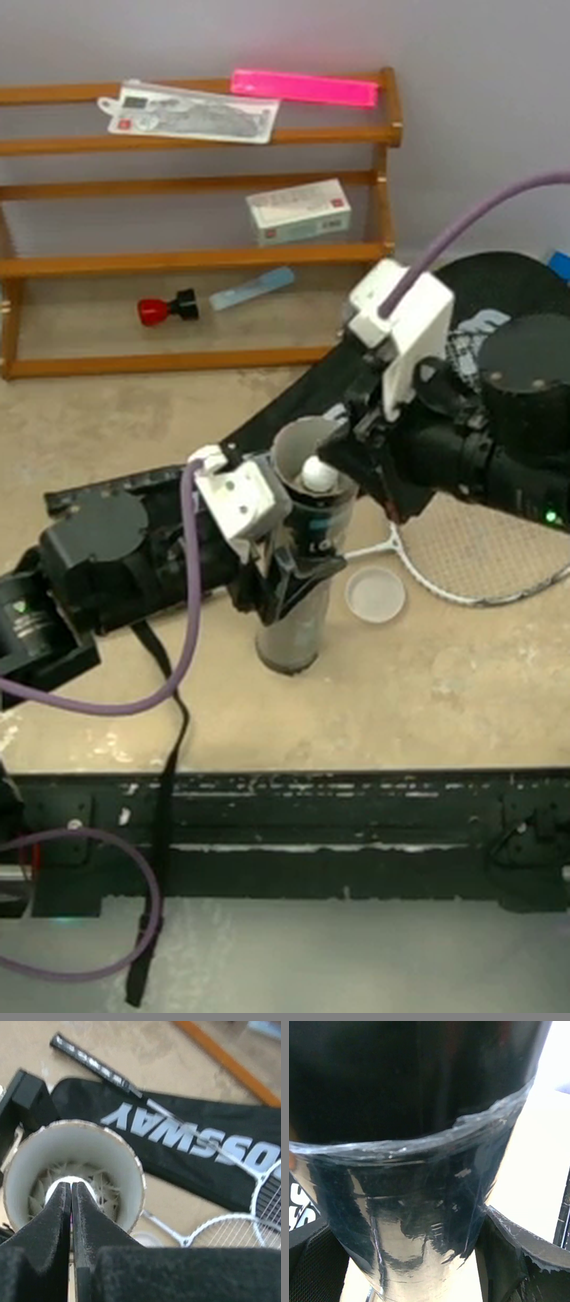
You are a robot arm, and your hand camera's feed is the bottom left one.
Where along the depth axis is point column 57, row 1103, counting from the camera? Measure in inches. 22.1 in
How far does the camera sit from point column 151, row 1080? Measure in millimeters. 619 mm
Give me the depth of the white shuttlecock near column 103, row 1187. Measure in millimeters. 171 mm
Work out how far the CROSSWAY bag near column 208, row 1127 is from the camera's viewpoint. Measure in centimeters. 60.1 cm
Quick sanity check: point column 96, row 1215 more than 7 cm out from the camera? yes
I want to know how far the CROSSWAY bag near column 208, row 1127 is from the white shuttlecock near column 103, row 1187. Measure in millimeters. 454 mm
